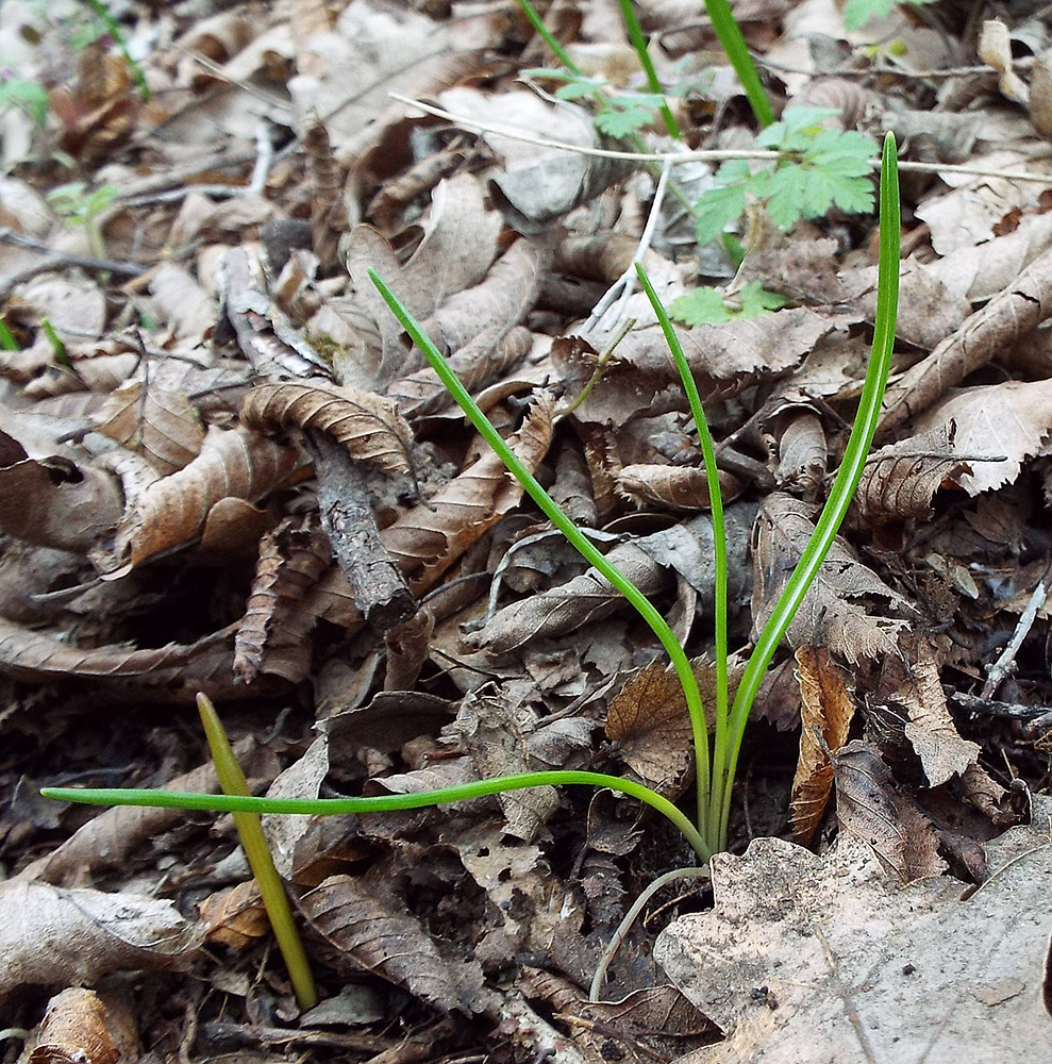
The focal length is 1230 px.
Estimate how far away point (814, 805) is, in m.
0.20
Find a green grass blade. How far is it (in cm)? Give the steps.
Location: (840, 484)
Edges: (723, 841), (894, 138)
Size in pixels = √((894 - 723)² + (841 - 138)²) = 723 px
Actual size ≈ 11.1 cm
Depth = focal length × actual size / size in pixels = 1230 × 11.1 / 723 = 18.9 cm
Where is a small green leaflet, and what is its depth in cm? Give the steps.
Location: (795, 178)
Edges: (697, 212), (875, 146)
Size in pixels = √((875 - 697)² + (212 - 146)²) = 190 px
Actual size ≈ 4.3 cm
Depth = focal length × actual size / size in pixels = 1230 × 4.3 / 190 = 27.8 cm
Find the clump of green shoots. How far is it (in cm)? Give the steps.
Location: (764, 650)
Edges: (94, 803), (898, 293)
Size in pixels = √((898 - 94)² + (803 - 293)²) = 952 px
Actual size ≈ 14.6 cm
Depth = focal length × actual size / size in pixels = 1230 × 14.6 / 952 = 18.9 cm
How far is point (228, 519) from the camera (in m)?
0.26
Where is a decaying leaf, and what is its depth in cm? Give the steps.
Location: (823, 721)
Edges: (804, 845), (825, 651)
Size in pixels = √((825 - 804)² + (845 - 651)²) = 195 px
Actual size ≈ 3.2 cm
Depth = focal length × actual size / size in pixels = 1230 × 3.2 / 195 = 20.2 cm
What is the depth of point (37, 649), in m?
0.26
